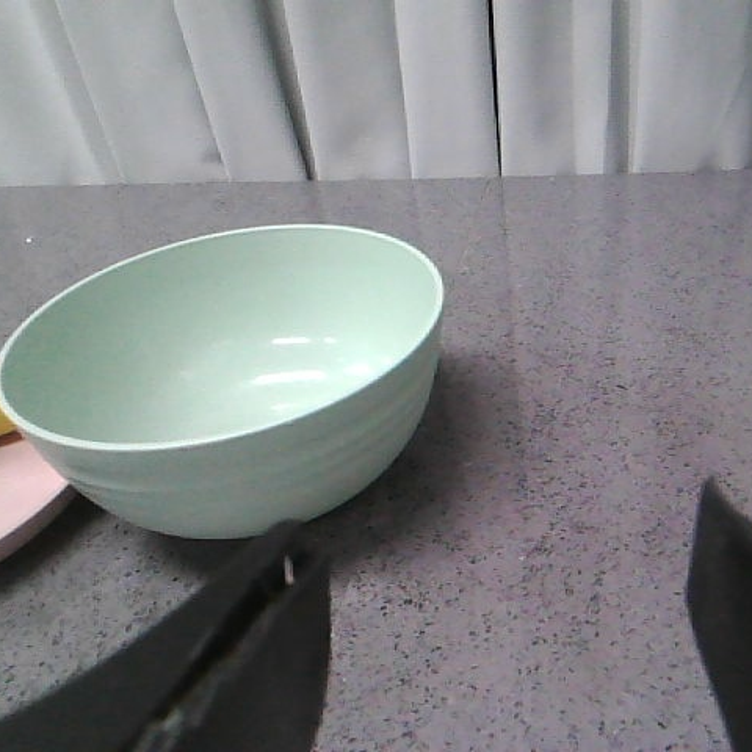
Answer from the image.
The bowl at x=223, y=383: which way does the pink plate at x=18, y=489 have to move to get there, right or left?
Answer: right
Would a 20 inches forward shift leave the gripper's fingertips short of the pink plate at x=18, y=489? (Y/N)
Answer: N
